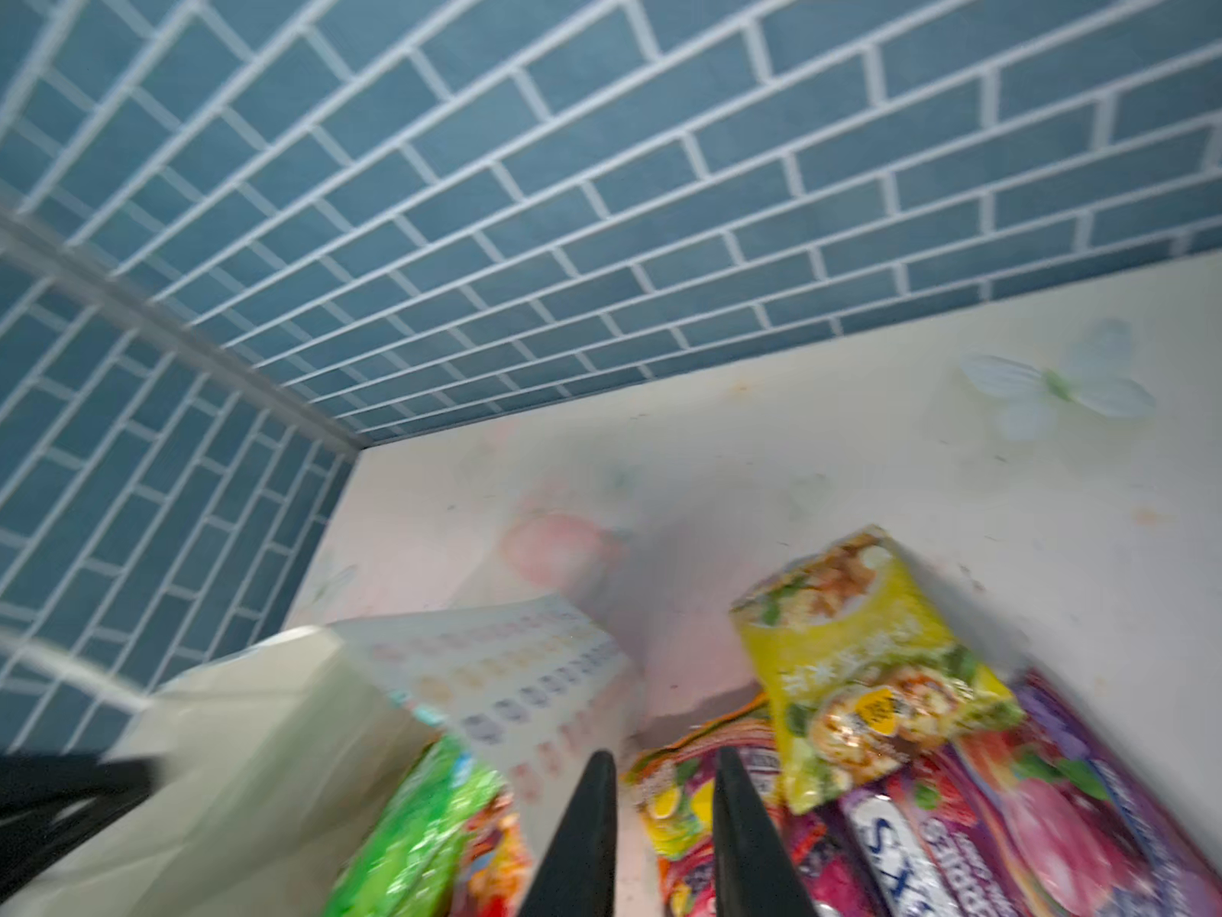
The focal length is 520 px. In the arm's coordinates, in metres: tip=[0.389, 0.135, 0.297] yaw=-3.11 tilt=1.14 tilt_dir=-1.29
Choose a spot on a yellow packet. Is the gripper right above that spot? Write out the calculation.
Yellow packet: pixel (874, 682)
Where the gripper would land: (649, 776)
Gap right in the image ≈ 0.021 m
Gap up in the image ≈ 0.069 m
Image right, in the arm's axes = (cos(yaw), sin(yaw)) = (cos(-3.11), sin(-3.11)) = (-1.000, -0.032)
Image up, in the arm's axes = (-sin(yaw), cos(yaw)) = (0.032, -1.000)
Move = gap right * image right + gap up * image up = 0.021 * (-1.000, -0.032) + 0.069 * (0.032, -1.000) = (-0.019, -0.070) m
Target = tip + move = (0.389, 0.135) + (-0.019, -0.070) = (0.370, 0.065) m
Distance to move = sqrt((-0.019)^2 + (-0.070)^2) = 0.073 m
Lined up (within 0.02 m)? 0.073 >= 0.02, so no
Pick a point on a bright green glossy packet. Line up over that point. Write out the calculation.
Bright green glossy packet: pixel (390, 883)
Where the gripper would land: (649, 776)
Gap right in the image ≈ -0.197 m
Gap up in the image ≈ -0.018 m
Image right, in the arm's axes = (cos(yaw), sin(yaw)) = (cos(-3.11), sin(-3.11)) = (-1.000, -0.032)
Image up, in the arm's axes = (-sin(yaw), cos(yaw)) = (0.032, -1.000)
Move = gap right * image right + gap up * image up = -0.197 * (-1.000, -0.032) + (-0.018) * (0.032, -1.000) = (0.196, 0.024) m
Target = tip + move = (0.389, 0.135) + (0.196, 0.024) = (0.585, 0.159) m
Distance to move = sqrt(0.196^2 + 0.024^2) = 0.197 m
Lined up before moving (within 0.02 m)? 0.197 >= 0.02, so no
